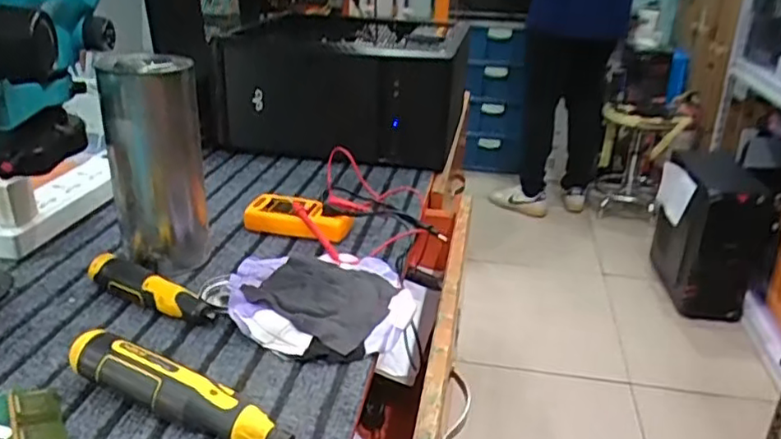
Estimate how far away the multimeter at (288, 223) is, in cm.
71.5
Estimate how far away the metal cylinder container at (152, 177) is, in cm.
60.4
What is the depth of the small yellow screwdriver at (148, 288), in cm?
56.4
